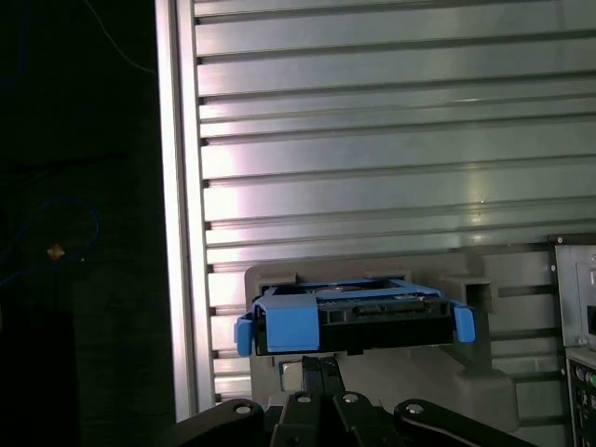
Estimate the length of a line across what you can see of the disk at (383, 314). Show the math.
Physical span ≈ 11.4 cm
Opposite edges: (236, 323), (471, 310)
Span in the image = √((471 - 236)² + (323 - 310)²) = 235 px
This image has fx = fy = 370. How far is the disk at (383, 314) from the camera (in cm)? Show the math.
Depth = focal length · physical span / span in the image = 370 · 11.4 / 235 = 17.9 cm
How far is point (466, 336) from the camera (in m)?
0.175
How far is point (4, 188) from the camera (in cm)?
118.9
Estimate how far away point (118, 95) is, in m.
1.209
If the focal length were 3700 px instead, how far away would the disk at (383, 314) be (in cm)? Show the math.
Depth = focal length · physical span / span in the image = 3700 · 11.4 / 235 = 179.5 cm
